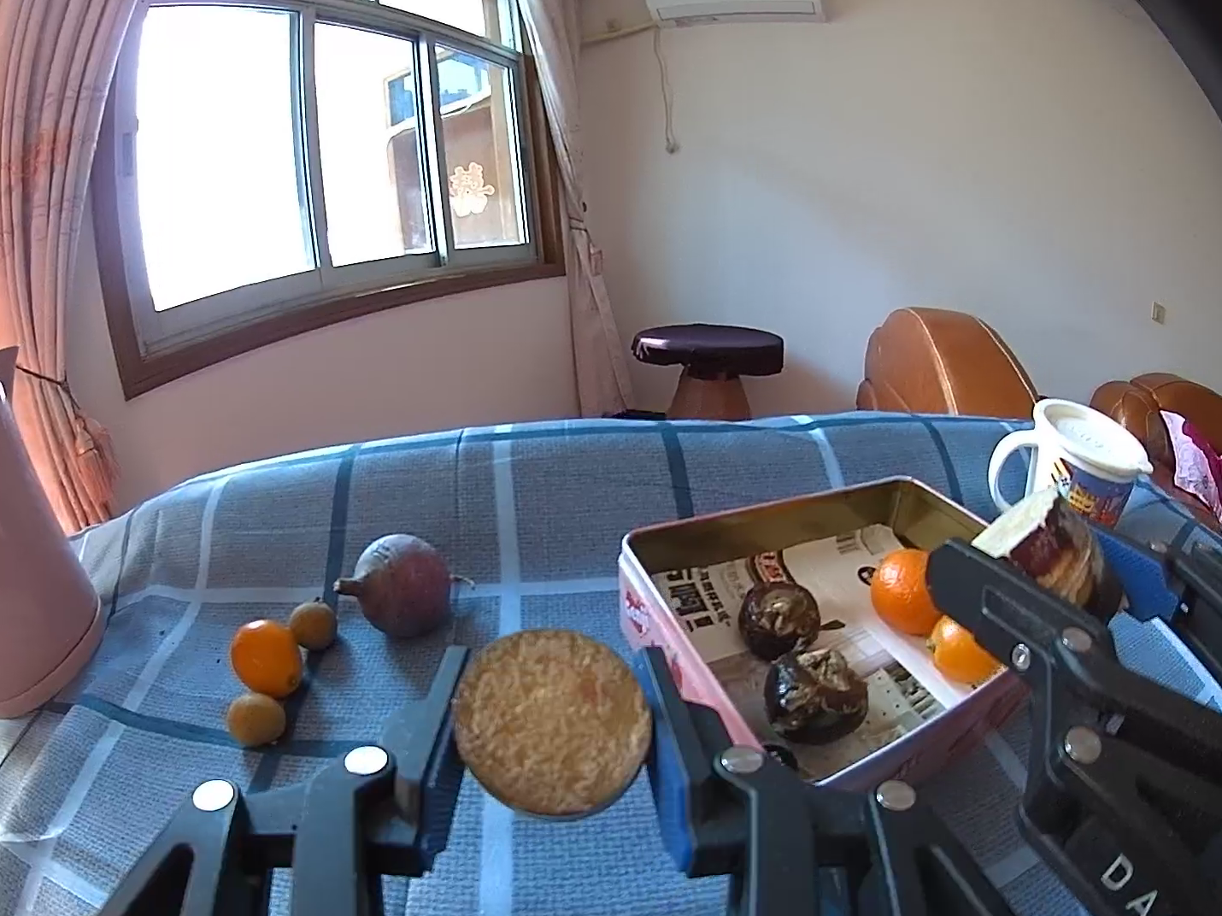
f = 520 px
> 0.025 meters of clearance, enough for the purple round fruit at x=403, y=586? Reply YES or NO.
NO
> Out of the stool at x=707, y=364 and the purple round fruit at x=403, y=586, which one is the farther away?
the stool
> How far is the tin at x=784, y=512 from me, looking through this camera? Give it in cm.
25.9 centimeters
